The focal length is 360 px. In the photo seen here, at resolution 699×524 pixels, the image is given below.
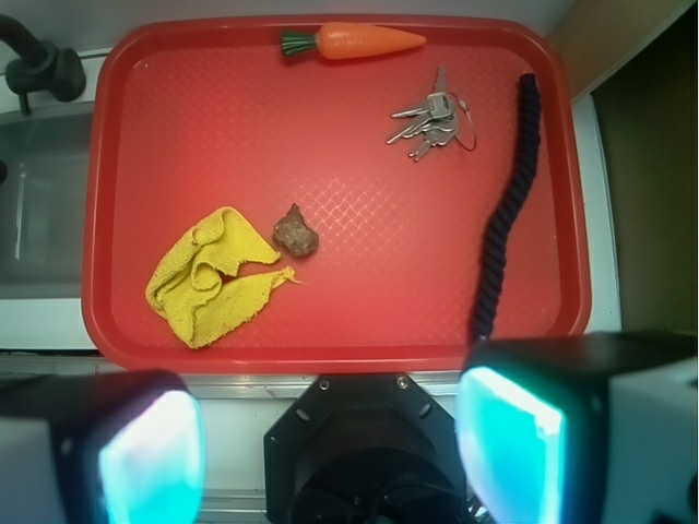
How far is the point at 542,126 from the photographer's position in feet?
1.008

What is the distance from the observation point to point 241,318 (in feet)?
0.929

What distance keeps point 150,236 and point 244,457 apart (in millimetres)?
196

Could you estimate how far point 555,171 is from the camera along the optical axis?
11.87 inches

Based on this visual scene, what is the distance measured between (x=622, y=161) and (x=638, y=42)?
10.5cm

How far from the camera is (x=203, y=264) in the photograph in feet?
0.929

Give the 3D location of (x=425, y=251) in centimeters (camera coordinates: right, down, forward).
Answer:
(7.7, -1.3, 29.7)

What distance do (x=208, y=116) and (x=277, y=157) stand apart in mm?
72

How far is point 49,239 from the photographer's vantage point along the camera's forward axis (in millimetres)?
297

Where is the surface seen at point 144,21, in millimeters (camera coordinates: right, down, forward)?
(-169, -222, 303)

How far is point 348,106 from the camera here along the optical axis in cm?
30.7

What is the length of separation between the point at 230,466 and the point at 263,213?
0.206 m

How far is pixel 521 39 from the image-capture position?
1.006ft

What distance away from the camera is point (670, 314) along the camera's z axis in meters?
0.256

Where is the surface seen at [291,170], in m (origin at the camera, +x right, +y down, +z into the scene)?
(-0.034, -0.081, 0.301)

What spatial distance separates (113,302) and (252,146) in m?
0.173

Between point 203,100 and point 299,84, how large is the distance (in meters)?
0.084

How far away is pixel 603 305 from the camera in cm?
30.0
